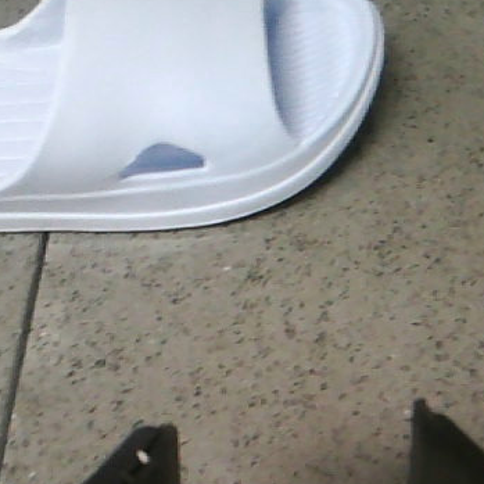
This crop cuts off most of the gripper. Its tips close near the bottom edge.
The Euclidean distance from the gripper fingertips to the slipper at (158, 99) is 16 cm.
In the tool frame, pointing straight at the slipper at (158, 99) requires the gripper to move up.
